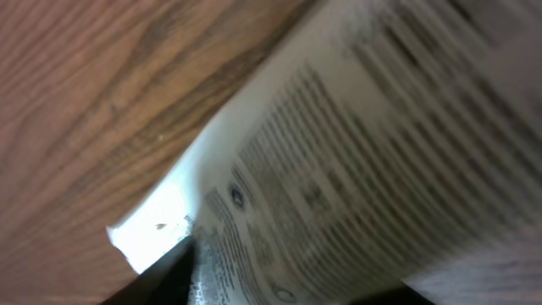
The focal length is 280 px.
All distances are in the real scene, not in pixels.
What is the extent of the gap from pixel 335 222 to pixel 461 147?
42mm

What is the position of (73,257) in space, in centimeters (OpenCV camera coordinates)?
(-12.7, 6.9, 17.7)

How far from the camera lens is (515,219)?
77 mm

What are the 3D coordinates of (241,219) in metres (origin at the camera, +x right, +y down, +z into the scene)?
(-0.010, 0.026, 0.104)

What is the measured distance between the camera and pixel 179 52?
93 millimetres

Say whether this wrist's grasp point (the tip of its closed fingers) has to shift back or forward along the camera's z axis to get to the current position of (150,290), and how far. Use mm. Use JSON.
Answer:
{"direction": "back", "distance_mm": 35}

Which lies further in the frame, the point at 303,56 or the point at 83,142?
the point at 83,142

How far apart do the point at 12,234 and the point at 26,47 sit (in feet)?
0.498

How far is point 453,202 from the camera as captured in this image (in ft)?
0.253

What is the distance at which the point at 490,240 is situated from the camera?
0.081 metres

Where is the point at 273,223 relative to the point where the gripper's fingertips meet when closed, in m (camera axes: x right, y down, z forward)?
(0.002, -0.009, 0.004)

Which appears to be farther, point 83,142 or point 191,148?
point 83,142

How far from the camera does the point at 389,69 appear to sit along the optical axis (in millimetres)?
69

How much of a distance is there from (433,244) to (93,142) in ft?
0.466

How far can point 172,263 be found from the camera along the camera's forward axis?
72 mm

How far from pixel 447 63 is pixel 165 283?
8.7 cm

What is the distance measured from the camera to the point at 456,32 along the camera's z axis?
0.064 meters

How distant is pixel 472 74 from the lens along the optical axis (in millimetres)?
65

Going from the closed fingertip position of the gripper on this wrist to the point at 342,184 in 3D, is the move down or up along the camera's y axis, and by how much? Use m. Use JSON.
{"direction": "up", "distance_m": 0.025}

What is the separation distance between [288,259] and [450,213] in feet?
0.181

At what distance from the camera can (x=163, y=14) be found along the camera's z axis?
9.0 centimetres

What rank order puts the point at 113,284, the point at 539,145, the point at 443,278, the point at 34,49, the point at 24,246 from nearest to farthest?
the point at 539,145
the point at 443,278
the point at 34,49
the point at 113,284
the point at 24,246

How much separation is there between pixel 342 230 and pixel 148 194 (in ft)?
0.288

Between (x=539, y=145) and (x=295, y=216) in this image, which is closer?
(x=539, y=145)

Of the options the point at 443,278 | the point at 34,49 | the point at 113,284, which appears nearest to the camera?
the point at 443,278

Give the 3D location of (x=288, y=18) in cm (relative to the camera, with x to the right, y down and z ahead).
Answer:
(0.6, -3.7, 7.7)

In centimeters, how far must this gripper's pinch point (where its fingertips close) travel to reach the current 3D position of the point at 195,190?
3.7
